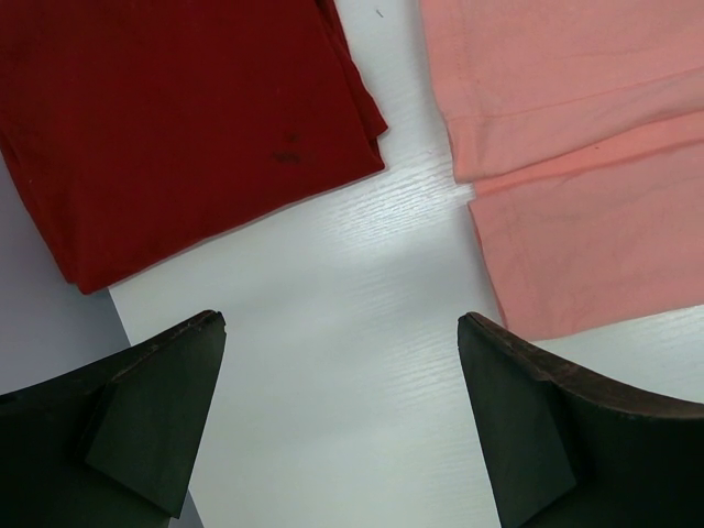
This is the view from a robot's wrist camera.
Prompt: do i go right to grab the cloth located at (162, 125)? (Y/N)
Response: N

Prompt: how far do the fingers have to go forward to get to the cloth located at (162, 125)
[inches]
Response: 7.0

